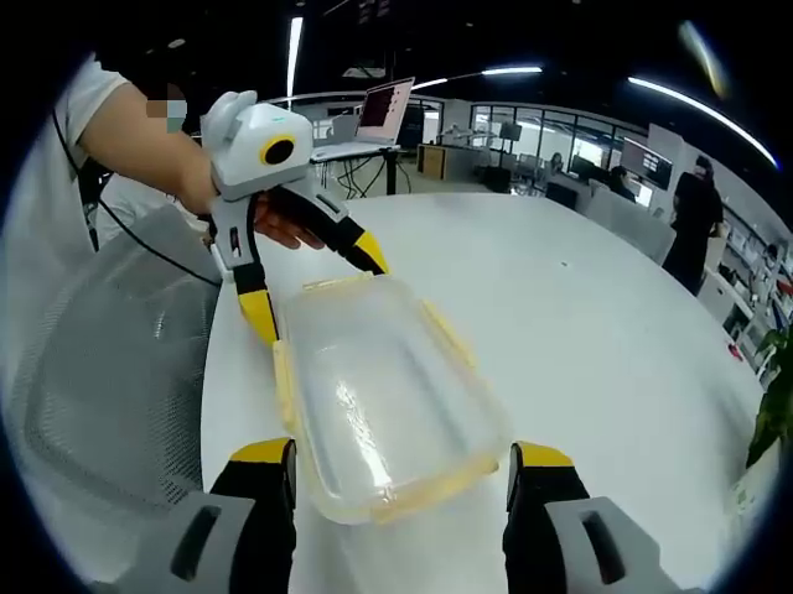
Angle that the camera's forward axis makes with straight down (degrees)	54 degrees
